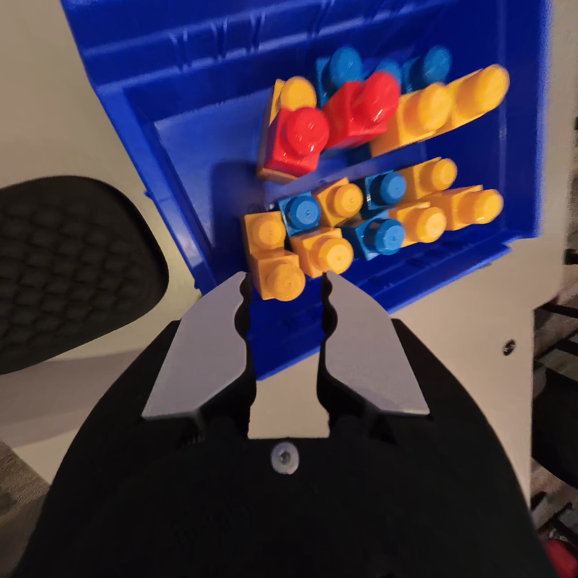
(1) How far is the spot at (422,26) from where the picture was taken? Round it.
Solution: 8 in
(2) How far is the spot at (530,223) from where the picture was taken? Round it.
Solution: 9 in
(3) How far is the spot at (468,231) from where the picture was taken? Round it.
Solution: 10 in
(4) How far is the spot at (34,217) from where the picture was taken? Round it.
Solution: 7 in
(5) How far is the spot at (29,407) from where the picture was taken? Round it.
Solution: 9 in
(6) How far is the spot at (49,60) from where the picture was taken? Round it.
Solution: 7 in
